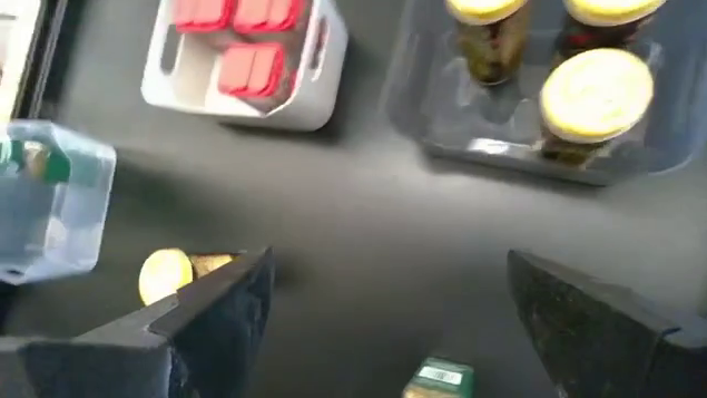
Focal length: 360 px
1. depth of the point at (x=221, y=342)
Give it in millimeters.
74mm.
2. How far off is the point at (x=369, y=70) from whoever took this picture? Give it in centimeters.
38.3cm.
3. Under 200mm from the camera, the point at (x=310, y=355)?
No.
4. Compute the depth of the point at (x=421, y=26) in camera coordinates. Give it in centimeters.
36.0cm.
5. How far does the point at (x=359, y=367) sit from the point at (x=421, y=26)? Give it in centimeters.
34.0cm.
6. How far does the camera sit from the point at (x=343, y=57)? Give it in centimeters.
39.0cm.
